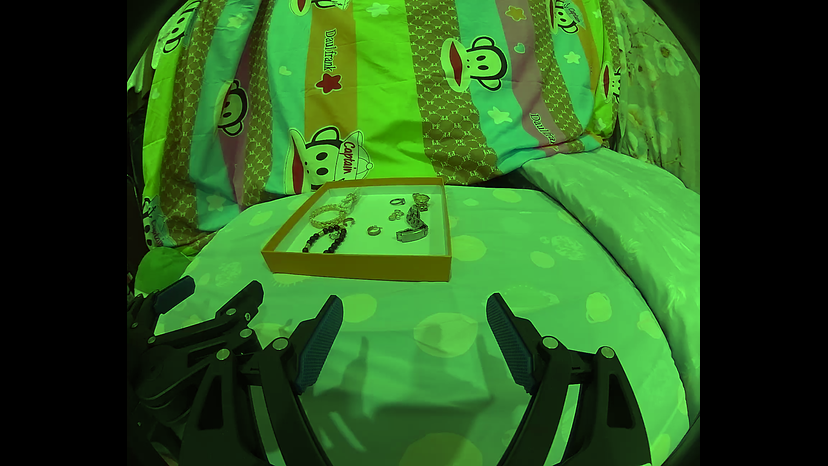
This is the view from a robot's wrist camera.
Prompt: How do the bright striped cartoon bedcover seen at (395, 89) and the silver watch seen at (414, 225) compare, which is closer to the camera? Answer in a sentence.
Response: It's the silver watch.

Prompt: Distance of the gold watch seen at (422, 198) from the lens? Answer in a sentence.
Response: I'd estimate 32.8cm.

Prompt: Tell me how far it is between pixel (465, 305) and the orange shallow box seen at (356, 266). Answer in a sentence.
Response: I'd say 10.6cm.

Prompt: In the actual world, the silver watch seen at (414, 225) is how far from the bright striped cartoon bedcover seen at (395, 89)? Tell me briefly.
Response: About 38.6cm, straight-line.

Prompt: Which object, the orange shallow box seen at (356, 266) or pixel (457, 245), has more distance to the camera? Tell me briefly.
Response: Looks like pixel (457, 245).

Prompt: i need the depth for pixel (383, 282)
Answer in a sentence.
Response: Its depth is about 21.0cm.

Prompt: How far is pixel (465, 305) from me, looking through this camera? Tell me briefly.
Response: Close to 18.3cm.

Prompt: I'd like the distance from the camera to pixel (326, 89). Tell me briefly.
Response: 42.2cm from the camera.

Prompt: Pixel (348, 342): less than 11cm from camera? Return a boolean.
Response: false

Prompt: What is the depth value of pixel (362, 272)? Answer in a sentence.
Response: I'd estimate 20.9cm.

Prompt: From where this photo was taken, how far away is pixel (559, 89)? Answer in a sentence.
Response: It's 47.8cm away.

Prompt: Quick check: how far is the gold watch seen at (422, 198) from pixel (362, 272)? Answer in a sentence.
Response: It's about 16.4cm.

